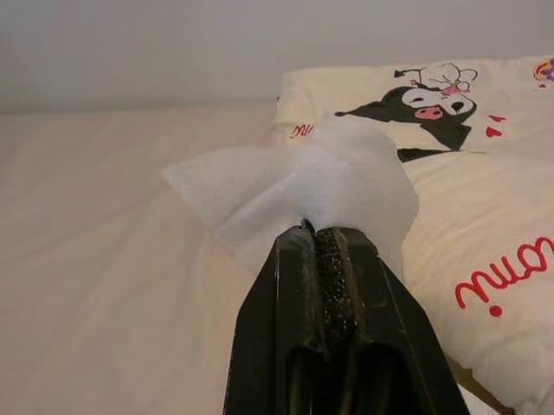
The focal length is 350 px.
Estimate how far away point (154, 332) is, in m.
0.362
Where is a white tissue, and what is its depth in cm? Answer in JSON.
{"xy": [344, 181], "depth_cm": 10.4}
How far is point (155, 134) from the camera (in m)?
0.764
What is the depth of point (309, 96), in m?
0.658
